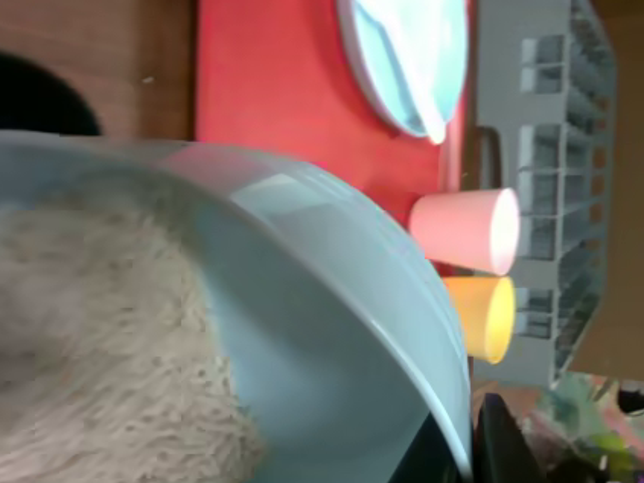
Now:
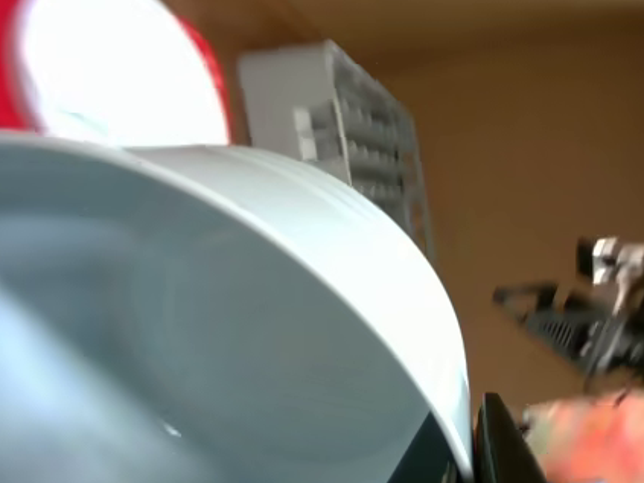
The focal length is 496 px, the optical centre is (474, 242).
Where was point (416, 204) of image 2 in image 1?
[599, 153]
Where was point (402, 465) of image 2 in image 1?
on the gripper
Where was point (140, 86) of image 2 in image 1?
out of view
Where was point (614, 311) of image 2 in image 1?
out of view
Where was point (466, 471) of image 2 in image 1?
on the gripper
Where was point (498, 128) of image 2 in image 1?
out of view
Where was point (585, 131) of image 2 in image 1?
out of view
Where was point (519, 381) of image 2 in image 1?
out of view
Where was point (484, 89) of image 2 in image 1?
out of view
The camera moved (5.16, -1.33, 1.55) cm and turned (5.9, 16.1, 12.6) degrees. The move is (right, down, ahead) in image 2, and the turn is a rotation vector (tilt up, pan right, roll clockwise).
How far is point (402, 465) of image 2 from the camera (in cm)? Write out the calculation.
Same point in image 1: it moves with the camera, so can't triangulate
Depth by eye ~ 6.6 cm
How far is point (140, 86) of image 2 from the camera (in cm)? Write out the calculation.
Same point in image 1: out of view, so can't triangulate
Depth by eye ~ 37.1 cm
